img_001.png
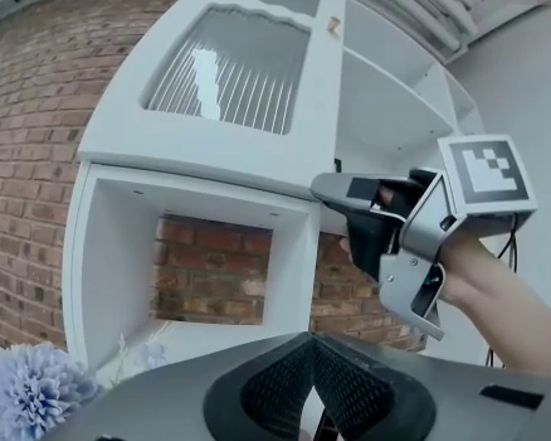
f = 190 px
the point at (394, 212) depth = 136 mm
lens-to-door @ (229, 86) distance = 211 mm
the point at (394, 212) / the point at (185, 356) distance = 344 mm
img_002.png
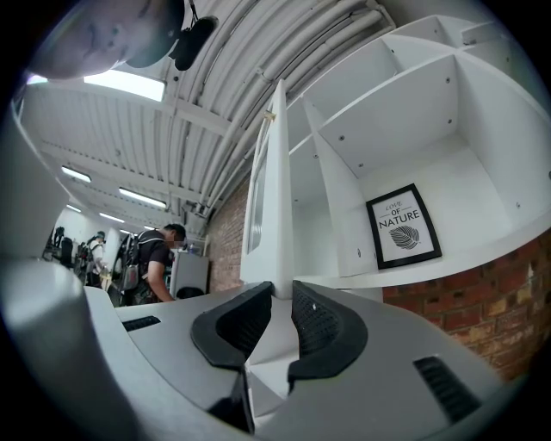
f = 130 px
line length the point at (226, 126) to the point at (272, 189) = 1648 mm
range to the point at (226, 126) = 1275 mm
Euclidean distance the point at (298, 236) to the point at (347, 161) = 323 mm
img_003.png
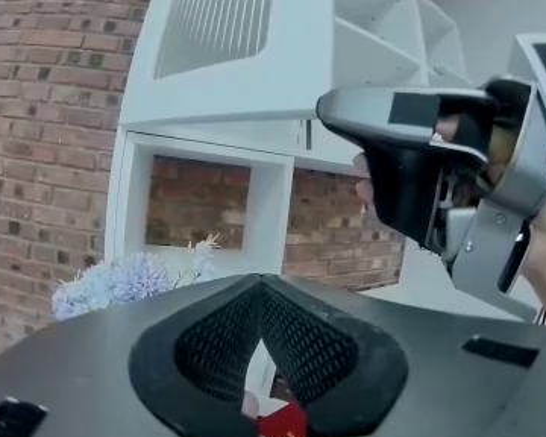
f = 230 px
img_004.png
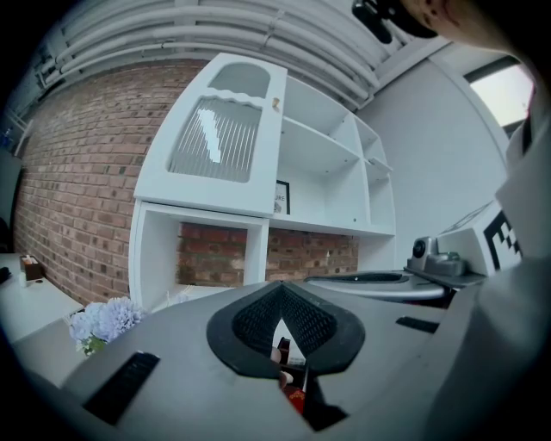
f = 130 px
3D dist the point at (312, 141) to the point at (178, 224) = 567 mm
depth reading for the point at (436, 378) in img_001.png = 40 mm
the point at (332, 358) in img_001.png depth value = 77 mm
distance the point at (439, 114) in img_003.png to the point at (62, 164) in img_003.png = 766 mm
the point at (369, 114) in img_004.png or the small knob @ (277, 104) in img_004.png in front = the small knob @ (277, 104) in img_004.png
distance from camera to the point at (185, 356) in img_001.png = 248 mm
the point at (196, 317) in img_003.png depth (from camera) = 76 mm
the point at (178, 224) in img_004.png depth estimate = 395 mm
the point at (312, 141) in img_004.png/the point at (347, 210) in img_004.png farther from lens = the point at (347, 210) in img_004.png
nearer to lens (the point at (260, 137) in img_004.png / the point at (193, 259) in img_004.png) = the point at (260, 137) in img_004.png
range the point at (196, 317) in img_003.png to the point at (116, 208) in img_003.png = 308 mm
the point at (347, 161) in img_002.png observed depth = 334 mm
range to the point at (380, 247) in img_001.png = 177 mm
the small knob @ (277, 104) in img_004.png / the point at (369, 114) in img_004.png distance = 1393 mm
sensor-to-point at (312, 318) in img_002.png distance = 74 mm
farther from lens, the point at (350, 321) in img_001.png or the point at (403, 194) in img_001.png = the point at (350, 321) in img_001.png
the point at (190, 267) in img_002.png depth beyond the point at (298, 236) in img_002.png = 1210 mm
